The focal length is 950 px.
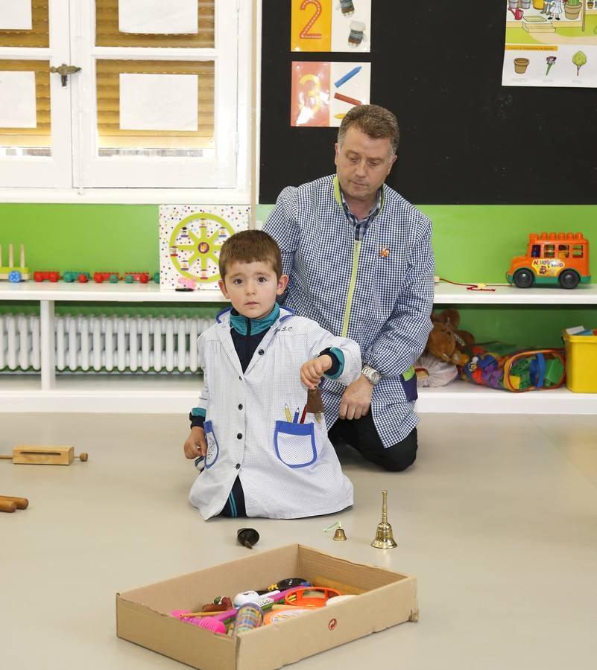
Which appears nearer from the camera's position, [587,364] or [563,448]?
[563,448]

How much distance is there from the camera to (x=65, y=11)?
14.1 ft

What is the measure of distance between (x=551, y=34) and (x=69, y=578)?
3.37 m

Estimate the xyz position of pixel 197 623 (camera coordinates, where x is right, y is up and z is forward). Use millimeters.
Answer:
(-190, -542, 1776)

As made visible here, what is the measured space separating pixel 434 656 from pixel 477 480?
1299 millimetres

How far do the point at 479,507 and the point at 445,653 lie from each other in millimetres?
988

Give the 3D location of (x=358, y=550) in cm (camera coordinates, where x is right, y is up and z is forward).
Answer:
(15, -54, 235)

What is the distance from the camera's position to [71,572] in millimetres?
2174

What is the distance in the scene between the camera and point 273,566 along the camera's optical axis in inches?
80.8

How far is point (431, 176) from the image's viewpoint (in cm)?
442

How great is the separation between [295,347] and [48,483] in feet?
3.06

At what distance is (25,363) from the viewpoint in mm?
4227

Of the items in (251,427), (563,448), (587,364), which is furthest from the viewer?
(587,364)

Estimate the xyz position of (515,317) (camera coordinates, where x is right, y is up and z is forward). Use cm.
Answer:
(104, 8, 452)

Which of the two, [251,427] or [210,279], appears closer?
[251,427]

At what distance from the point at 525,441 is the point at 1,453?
1.90 metres

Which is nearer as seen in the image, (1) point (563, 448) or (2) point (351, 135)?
(2) point (351, 135)

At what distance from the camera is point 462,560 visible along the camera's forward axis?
2.29 metres

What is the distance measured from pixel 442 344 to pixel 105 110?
189cm

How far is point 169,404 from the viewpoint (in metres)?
4.02

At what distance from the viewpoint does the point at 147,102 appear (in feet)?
14.5

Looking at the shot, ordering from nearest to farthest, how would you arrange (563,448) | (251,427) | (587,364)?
(251,427), (563,448), (587,364)

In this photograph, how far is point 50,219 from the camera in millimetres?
4430
